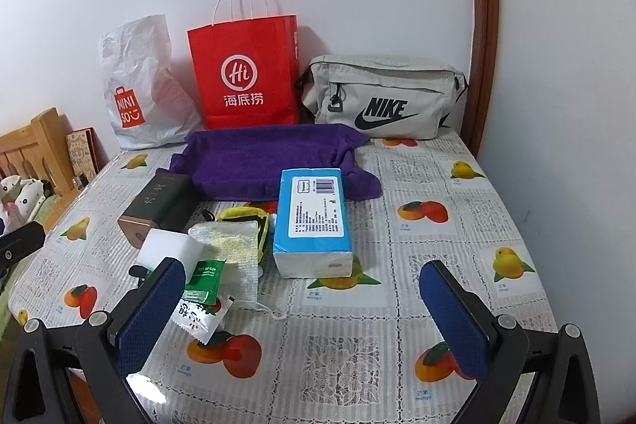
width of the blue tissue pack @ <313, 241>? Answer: 86 millimetres
